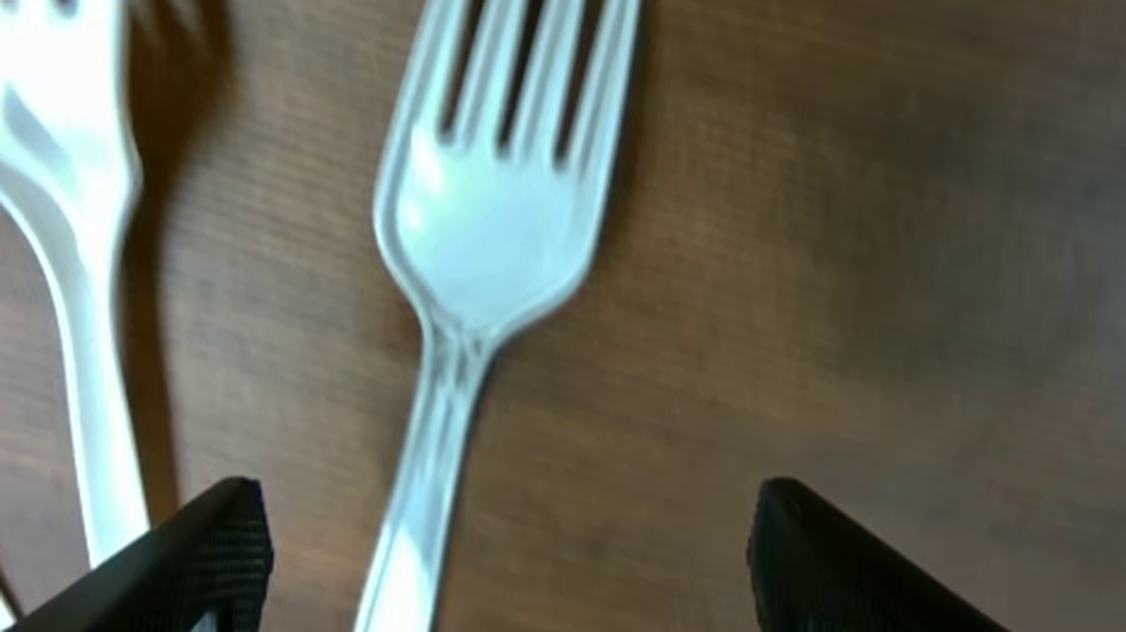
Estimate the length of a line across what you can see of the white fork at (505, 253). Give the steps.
Real span ≈ 2.7 cm
Endpoints: (375, 227), (586, 270)
Span in pixels = √((586 - 375)² + (270 - 227)²) = 215 px
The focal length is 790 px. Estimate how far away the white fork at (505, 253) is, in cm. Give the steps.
Distance = focal length × real span / span in pixels = 790 × 2.7 / 215 = 9.9 cm
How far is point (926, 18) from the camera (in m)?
0.097
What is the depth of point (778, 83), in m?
0.101
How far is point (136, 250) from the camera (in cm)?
11.5
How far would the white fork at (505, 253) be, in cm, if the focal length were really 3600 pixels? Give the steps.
Distance = focal length × real span / span in pixels = 3600 × 2.7 / 215 = 45.2 cm
